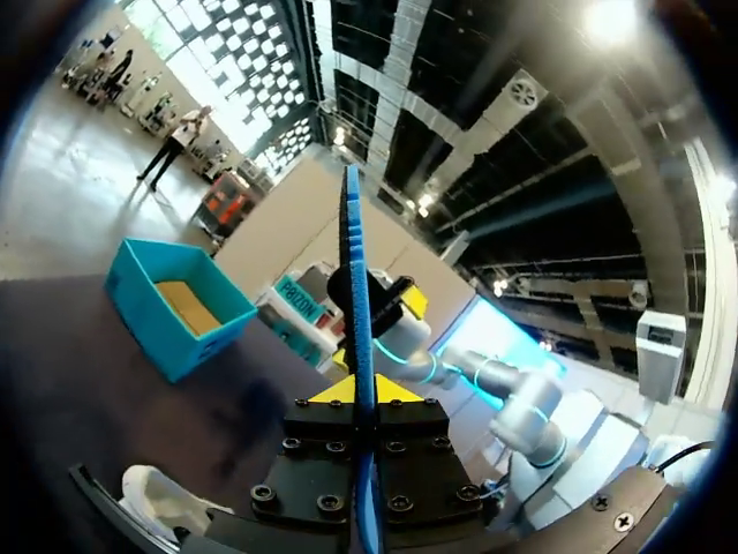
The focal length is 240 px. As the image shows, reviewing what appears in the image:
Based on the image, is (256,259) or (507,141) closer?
(256,259)

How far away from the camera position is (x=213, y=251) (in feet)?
11.072

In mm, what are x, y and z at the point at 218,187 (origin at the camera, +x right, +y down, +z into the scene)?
(-2594, -1666, 3463)

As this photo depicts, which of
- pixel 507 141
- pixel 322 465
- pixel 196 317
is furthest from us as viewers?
pixel 507 141

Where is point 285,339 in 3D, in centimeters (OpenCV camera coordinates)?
(-67.0, 47.0, 189.4)

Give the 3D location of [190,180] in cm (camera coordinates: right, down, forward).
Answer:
(-439.6, -255.2, 452.8)

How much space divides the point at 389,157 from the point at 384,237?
14.962 ft

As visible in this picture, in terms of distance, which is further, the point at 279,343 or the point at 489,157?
the point at 489,157

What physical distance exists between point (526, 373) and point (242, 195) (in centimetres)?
430.1

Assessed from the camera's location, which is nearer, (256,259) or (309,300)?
(309,300)

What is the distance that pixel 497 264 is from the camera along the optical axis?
5.893 meters

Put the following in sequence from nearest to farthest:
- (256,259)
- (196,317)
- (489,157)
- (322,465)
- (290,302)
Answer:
1. (322,465)
2. (196,317)
3. (290,302)
4. (256,259)
5. (489,157)

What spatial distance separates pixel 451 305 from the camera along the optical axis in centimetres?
220.7

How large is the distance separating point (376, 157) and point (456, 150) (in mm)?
2814

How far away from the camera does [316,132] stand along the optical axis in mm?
6713

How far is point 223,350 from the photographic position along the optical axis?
60.3 centimetres

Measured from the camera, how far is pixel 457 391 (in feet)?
7.312

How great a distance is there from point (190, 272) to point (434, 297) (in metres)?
1.997

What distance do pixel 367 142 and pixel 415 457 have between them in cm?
718.8

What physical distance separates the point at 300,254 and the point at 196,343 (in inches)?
85.13

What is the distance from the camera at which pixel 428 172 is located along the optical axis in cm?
537.0

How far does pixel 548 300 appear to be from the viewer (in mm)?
4975

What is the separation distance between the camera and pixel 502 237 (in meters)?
4.965
